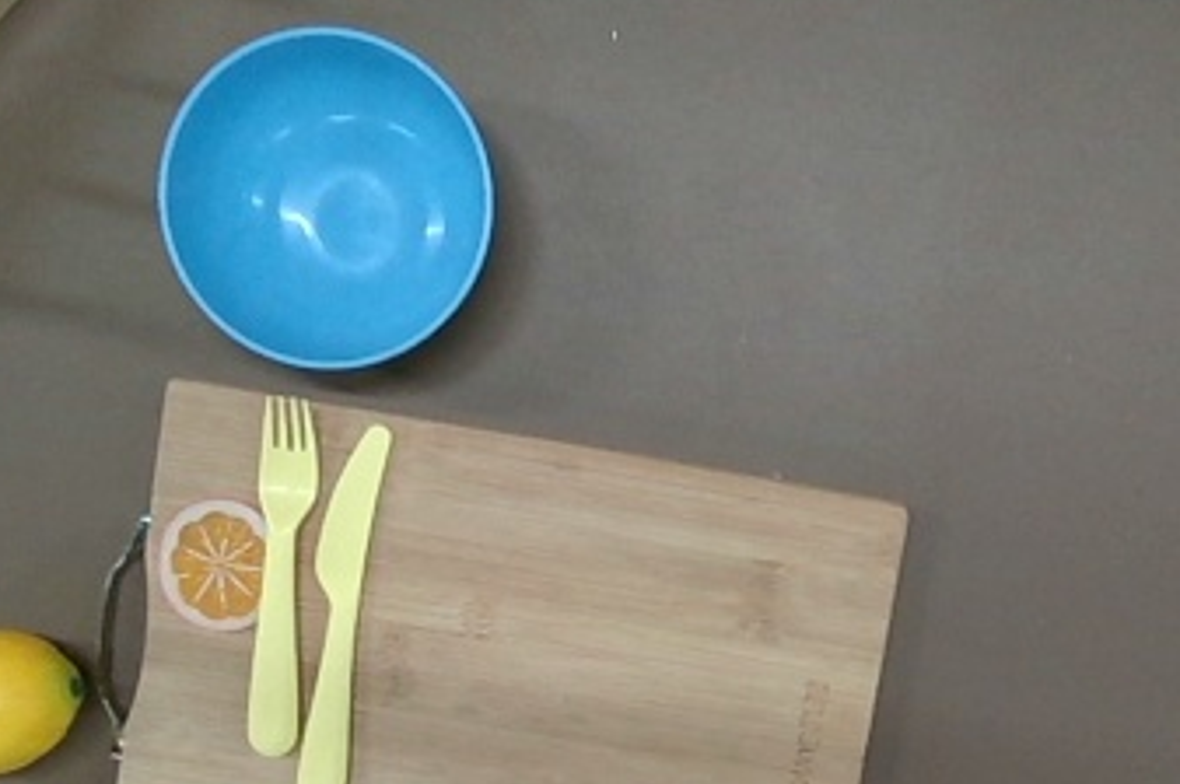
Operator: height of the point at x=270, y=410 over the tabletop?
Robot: 1.6 centimeters
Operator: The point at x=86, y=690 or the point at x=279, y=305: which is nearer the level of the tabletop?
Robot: The point at x=86, y=690
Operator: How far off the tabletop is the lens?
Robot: 61.0 centimeters
